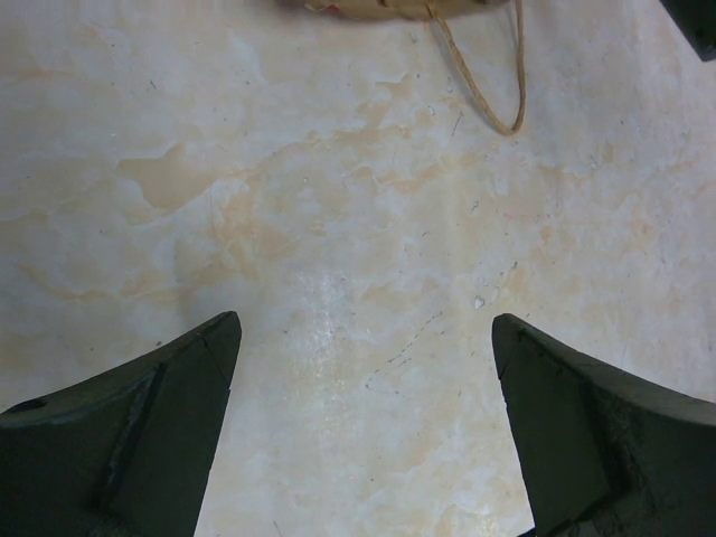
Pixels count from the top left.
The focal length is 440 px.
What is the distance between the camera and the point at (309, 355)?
233 millimetres or so.
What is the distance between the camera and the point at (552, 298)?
327 millimetres or so.
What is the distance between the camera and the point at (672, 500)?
64 millimetres or so.
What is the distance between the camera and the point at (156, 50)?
203 millimetres or so.
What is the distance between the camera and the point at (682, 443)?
59 millimetres or so.
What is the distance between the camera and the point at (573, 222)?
343 millimetres or so.
